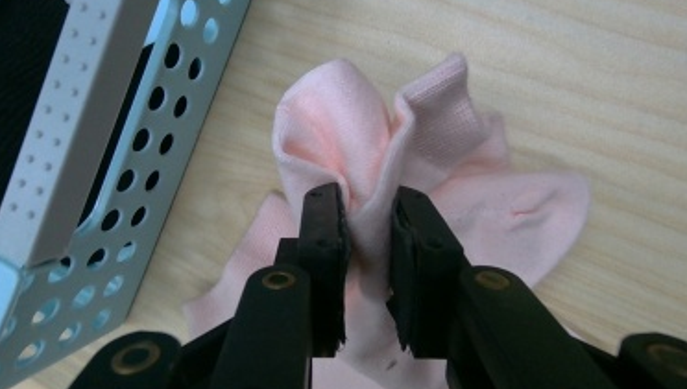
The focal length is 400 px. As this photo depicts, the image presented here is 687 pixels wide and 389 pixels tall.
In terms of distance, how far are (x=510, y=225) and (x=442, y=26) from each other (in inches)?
3.08

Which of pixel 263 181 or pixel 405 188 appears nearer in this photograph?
pixel 405 188

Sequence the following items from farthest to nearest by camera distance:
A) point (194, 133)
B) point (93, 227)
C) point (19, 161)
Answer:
point (194, 133) > point (93, 227) > point (19, 161)

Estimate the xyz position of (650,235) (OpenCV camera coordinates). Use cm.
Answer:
(10.7, 1.4, 14.3)

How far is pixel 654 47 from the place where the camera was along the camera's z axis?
14.2 centimetres

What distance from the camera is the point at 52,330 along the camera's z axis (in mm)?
129

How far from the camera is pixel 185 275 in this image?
17.2 centimetres

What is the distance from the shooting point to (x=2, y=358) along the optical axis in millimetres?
112

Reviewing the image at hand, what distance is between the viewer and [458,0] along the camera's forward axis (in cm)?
15.2

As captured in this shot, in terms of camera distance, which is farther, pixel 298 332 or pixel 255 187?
pixel 255 187

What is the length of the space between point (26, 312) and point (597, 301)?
0.186 metres

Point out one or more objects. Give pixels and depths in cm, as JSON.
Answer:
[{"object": "sock", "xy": [372, 157], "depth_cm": 11.0}, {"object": "perforated basket wall", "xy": [95, 139], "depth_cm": 9.4}]

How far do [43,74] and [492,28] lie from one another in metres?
0.176

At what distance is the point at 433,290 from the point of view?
0.251 ft

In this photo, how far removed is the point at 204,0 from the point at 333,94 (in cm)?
6.1

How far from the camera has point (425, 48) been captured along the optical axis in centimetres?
15.4

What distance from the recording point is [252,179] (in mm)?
166

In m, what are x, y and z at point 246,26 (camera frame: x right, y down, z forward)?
(-0.040, -0.070, 0.165)
